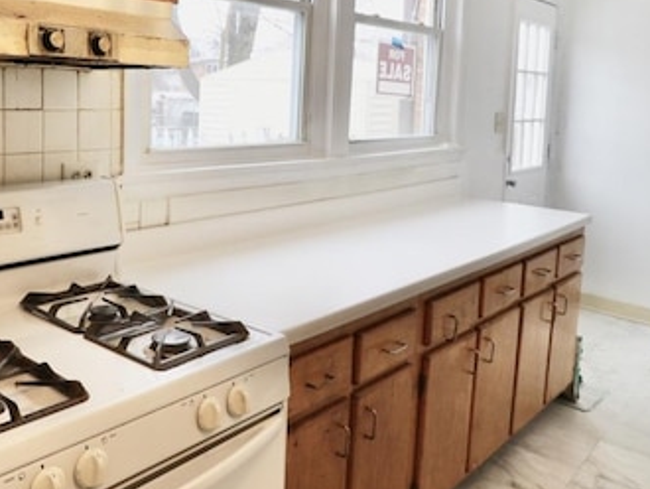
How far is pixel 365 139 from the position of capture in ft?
9.46

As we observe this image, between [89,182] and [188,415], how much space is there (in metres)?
0.71

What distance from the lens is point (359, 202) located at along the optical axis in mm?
2813

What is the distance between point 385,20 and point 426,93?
529mm

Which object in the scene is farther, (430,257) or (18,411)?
(430,257)

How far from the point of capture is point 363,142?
112 inches

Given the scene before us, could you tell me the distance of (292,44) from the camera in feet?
8.10

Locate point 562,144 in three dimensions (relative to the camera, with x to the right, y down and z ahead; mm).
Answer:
(1624, -694, 4665)

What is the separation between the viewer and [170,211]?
202 cm

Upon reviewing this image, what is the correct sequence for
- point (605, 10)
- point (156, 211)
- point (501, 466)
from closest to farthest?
point (156, 211)
point (501, 466)
point (605, 10)

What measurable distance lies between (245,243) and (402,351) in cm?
65

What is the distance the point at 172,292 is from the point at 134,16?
68 cm

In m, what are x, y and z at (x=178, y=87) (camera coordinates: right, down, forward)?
(-0.46, -0.50, 2.08)

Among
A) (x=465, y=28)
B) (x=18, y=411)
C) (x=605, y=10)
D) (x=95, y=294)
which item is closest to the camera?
(x=18, y=411)

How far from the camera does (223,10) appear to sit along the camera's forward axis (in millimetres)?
2191

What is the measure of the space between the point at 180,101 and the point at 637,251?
345cm

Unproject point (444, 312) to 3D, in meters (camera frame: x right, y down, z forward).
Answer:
(0.35, 0.20, 2.09)

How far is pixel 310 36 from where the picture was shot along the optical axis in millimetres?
2471

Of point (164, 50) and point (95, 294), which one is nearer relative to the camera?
point (164, 50)

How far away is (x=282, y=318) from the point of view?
1.55 m

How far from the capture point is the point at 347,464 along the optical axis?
1.82 meters

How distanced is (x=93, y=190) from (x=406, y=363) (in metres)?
0.98

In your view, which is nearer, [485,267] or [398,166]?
[485,267]
